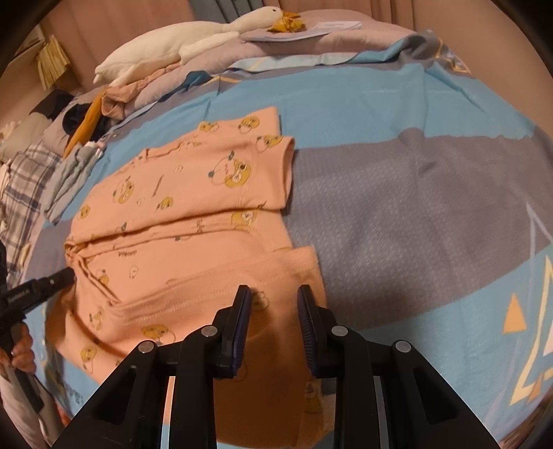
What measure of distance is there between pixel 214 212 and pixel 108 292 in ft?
0.465

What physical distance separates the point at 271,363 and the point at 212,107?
376mm

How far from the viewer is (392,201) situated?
14.3 cm

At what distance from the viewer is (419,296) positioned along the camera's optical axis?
0.356 feet

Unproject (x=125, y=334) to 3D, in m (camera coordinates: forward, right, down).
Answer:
(0.127, -0.120, 0.078)

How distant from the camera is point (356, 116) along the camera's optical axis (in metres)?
0.210

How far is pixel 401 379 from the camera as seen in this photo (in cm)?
4.9

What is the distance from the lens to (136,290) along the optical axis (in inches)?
6.25

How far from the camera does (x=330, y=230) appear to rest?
0.148 m

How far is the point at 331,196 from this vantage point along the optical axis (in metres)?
0.162

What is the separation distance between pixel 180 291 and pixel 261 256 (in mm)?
62

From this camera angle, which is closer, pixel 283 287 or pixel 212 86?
pixel 283 287

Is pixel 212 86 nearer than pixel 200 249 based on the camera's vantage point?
No

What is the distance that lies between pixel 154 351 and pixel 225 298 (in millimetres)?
69

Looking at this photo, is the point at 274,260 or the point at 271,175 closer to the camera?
the point at 274,260

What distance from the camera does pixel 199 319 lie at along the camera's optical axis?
0.421 feet

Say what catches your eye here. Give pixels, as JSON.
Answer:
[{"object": "white plush goose", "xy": [180, 45]}]

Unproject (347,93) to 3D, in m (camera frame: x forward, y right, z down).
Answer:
(0.242, 0.103, -0.208)
